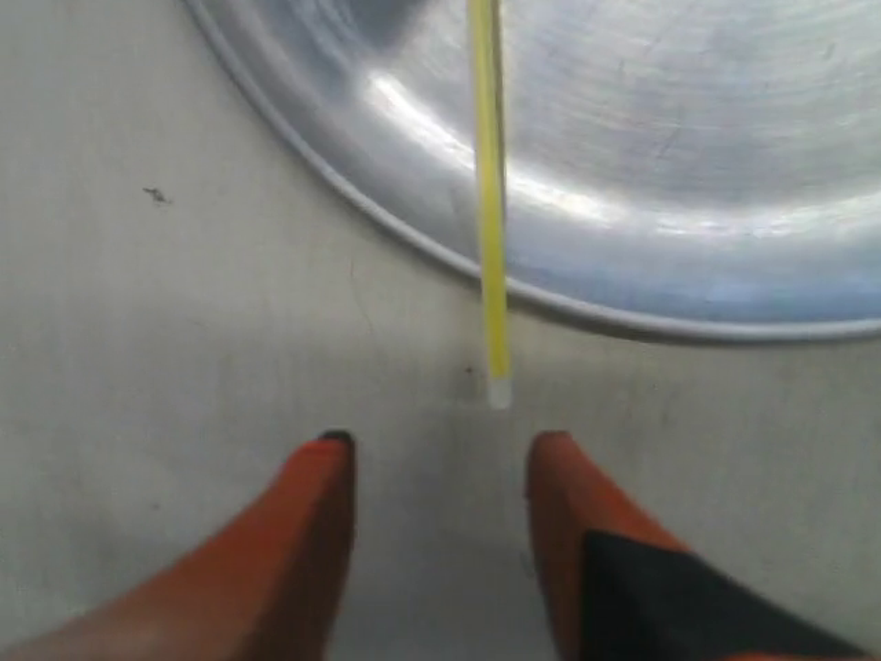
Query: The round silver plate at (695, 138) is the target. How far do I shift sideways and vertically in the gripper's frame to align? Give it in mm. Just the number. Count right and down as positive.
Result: 52, -54
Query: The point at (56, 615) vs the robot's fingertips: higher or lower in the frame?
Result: lower
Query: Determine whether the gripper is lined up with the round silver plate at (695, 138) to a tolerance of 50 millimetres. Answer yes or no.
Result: no
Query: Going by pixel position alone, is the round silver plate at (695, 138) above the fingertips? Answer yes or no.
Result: yes
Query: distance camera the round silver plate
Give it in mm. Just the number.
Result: 141
